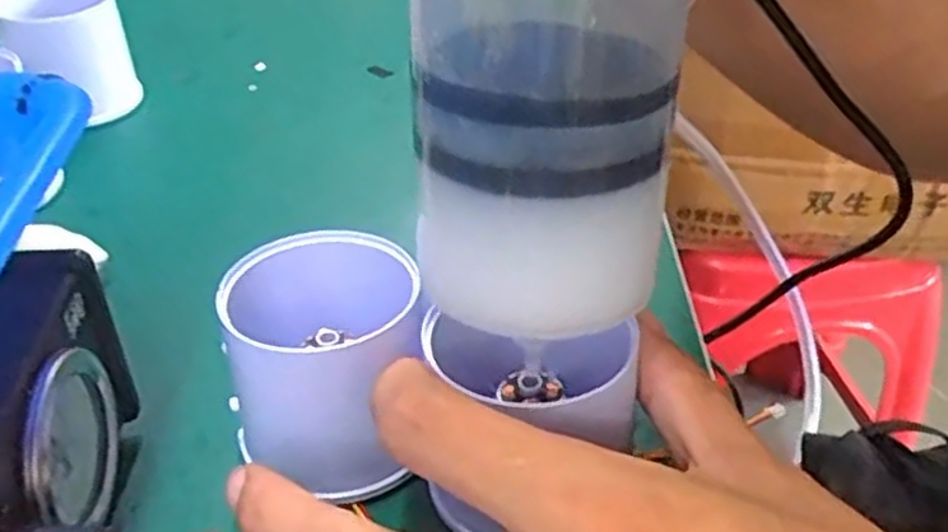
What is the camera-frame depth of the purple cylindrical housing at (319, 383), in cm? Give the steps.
Edges: (330, 230), (330, 502)
Real size across the line of sight ≈ 7.3 cm
Apparent size = 502 - 230 = 272 px
Focal length ≈ 870 px
Depth = focal length · real size / apparent size = 870 · 7.3 / 272 = 23.3 cm
